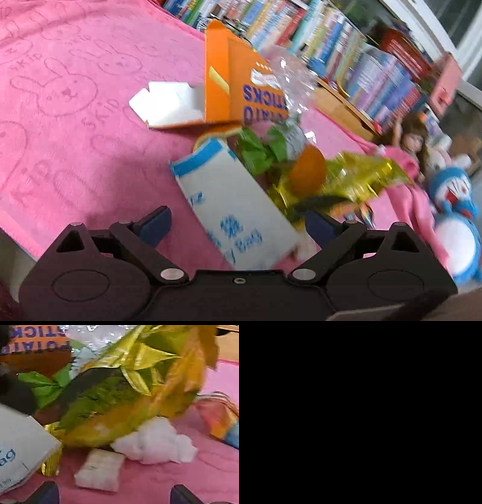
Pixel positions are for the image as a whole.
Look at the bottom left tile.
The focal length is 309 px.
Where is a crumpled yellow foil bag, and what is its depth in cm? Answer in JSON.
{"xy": [141, 382], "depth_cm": 18.8}
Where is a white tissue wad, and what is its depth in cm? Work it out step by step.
Location: (154, 440)
Opposite edges: (152, 419), (154, 464)
Size in pixels = √((154 − 152)² + (464 − 419)²) = 45 px
Physical size ≈ 3.2 cm
Distance from the camera = focal length × physical size / size in pixels = 309 × 3.2 / 45 = 22.0 cm
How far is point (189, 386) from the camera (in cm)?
21.8
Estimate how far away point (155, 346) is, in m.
0.19
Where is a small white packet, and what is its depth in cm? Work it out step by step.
Location: (100, 469)
Opposite edges: (81, 466), (119, 474)
Size in pixels = √((119 − 81)² + (474 − 466)²) = 39 px
Physical size ≈ 2.5 cm
Distance from the camera = focal length × physical size / size in pixels = 309 × 2.5 / 39 = 19.8 cm
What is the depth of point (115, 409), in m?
0.20
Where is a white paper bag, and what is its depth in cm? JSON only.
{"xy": [1, 448], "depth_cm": 20.2}
